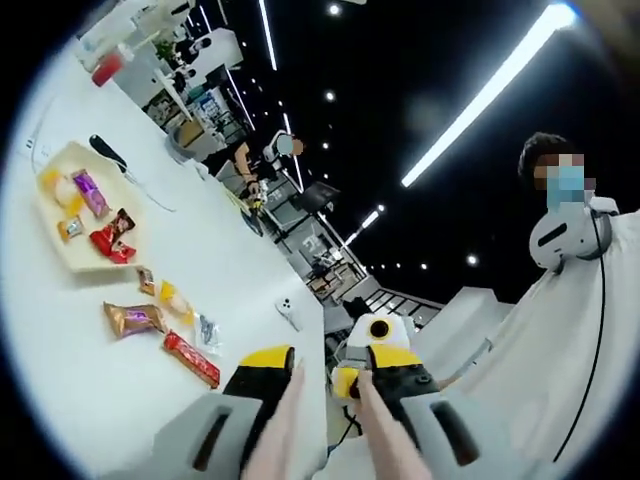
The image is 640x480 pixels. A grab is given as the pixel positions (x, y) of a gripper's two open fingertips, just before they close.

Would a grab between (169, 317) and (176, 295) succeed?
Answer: Yes

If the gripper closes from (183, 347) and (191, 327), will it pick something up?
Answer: No

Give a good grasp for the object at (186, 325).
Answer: [[178, 332], [186, 295]]

